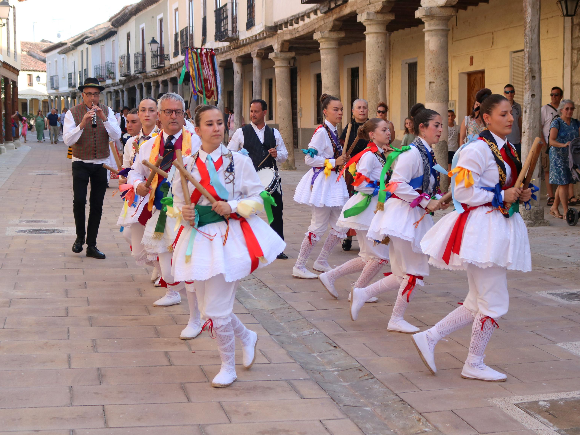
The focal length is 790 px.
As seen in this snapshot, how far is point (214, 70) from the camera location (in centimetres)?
1159

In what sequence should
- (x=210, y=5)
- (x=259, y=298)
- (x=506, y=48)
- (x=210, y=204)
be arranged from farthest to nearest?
1. (x=210, y=5)
2. (x=506, y=48)
3. (x=259, y=298)
4. (x=210, y=204)

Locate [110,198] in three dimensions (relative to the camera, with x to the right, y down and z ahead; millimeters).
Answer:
(-3316, -346, 14573)

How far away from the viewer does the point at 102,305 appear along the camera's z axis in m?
6.18

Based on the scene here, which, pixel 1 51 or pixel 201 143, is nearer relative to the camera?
pixel 201 143

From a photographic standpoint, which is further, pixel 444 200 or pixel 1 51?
pixel 1 51

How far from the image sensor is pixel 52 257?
831 cm

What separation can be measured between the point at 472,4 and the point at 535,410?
12706 mm

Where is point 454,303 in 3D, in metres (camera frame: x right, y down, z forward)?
(1.31, 0.69, 6.25)

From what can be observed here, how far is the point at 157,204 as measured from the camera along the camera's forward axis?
5.44 metres

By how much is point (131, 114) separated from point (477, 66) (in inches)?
383

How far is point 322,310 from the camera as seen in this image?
6130 millimetres

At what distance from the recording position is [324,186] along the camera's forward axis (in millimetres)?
7241

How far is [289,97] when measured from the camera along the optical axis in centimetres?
2021

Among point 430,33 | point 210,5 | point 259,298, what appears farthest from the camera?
point 210,5

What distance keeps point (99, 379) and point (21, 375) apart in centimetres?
44

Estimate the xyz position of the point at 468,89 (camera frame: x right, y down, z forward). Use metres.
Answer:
(3.77, -2.70, 16.51)

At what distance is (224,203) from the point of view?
421 centimetres

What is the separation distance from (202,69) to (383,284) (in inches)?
267

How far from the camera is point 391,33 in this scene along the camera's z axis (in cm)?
1977

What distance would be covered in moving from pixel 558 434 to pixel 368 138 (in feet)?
10.3

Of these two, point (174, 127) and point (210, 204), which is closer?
point (210, 204)

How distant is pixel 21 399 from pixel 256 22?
18.7m
